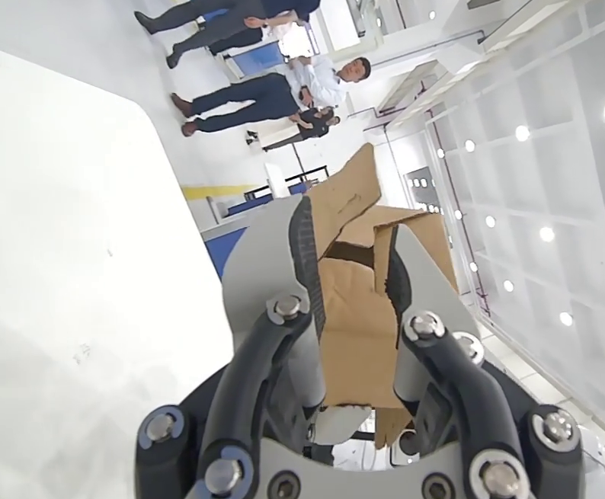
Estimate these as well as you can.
estimated 3D distance, the spot at x=243, y=433 to the spot at x=83, y=304 ... 39 centimetres
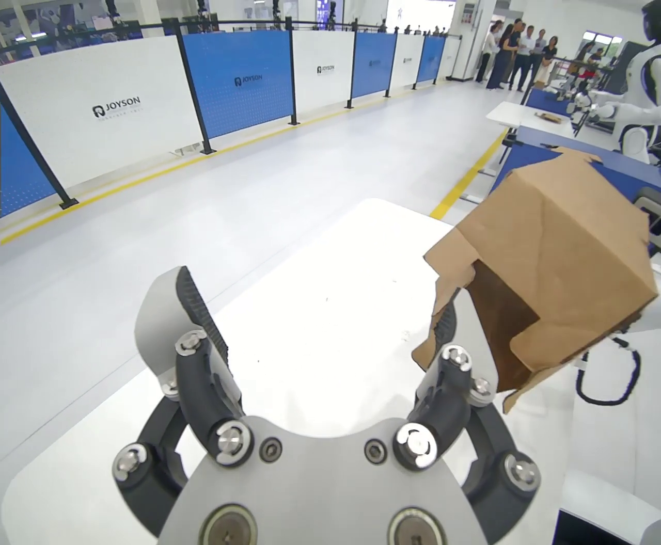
estimated 3D distance, the spot at x=156, y=260 to the spot at x=164, y=146 ... 152 centimetres
